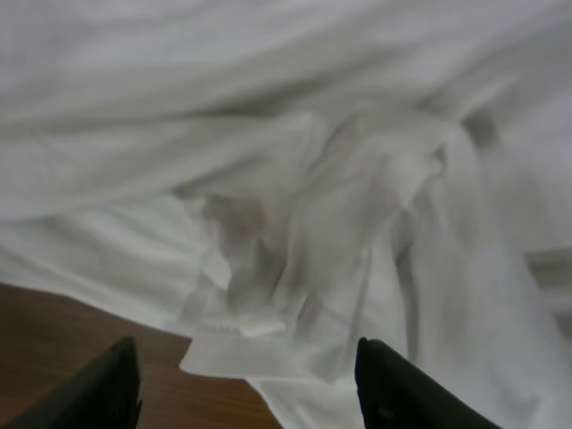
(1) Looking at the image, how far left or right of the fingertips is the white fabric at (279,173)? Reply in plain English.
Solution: Close to 0.9 centimeters to the right.
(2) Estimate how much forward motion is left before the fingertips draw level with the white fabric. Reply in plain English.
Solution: The white fabric: 7.6 centimeters.
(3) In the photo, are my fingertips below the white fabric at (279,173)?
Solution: Yes.
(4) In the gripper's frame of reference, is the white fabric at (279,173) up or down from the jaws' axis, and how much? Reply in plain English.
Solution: Move 2.1 centimeters up.
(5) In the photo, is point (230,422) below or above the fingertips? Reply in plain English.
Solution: In the photo, point (230,422) is below the fingertips.
